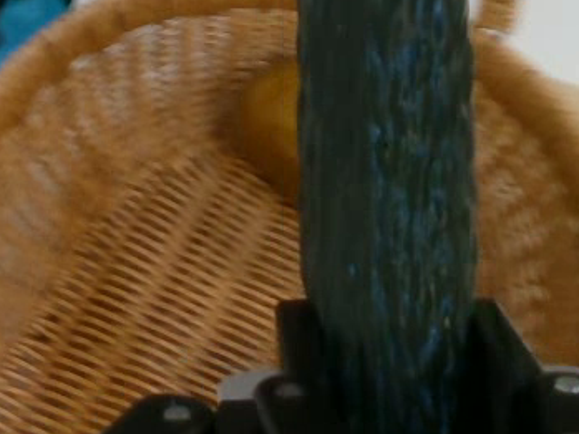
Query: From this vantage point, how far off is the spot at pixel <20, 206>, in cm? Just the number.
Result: 41.1
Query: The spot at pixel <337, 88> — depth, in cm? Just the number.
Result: 16.0
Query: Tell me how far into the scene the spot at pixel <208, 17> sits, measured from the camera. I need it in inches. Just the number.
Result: 17.2
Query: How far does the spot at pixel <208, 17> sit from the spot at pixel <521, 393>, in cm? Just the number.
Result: 31.9
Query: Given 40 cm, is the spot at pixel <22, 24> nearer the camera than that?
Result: nope
